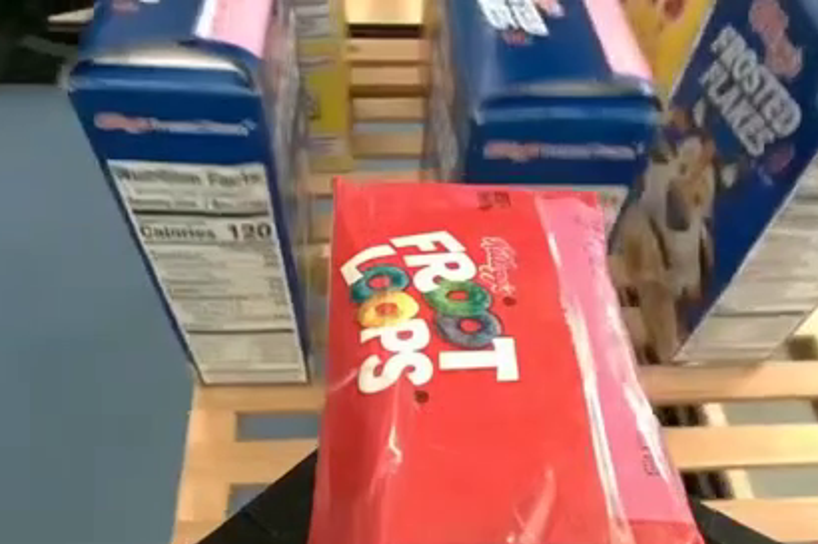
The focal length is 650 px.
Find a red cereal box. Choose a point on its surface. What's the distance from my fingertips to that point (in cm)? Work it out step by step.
Where the fingertips would meet: at (468, 463), depth ≈ 10.9 cm
Red cereal box: at (485, 449), depth ≈ 6.8 cm
Ahead = object depth - fingertip depth = 6.8 - 10.9 = -4.1 cm
Right of the fingertips ≈ -0.2 cm
Down from the fingertips ≈ -0.8 cm
Total distance = sqrt(ahead^2 + right^2 + down^2) = sqrt((-4.1)^2 + (-0.2)^2 + (-0.8)^2) = 4.2 cm
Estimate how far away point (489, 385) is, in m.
0.074
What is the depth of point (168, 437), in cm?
40.4
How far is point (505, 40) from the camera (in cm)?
13.9
